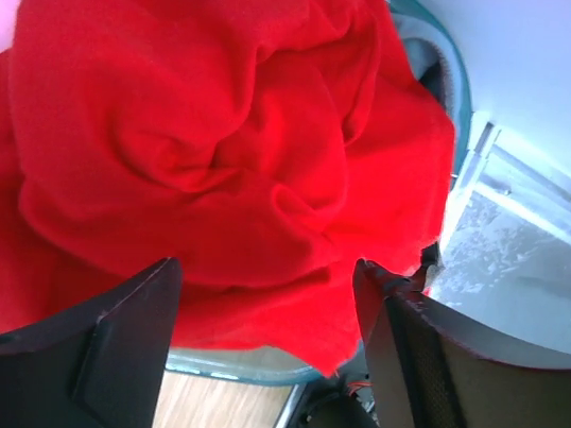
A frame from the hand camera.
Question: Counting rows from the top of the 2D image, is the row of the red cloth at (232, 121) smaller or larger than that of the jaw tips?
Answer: The row number is smaller for the red cloth at (232, 121).

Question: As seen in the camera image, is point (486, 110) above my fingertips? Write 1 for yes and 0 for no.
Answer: 1.

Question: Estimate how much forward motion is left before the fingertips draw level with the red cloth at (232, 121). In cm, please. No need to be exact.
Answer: That'd be 5 cm.

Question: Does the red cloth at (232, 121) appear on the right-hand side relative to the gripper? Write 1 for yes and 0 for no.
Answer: 0

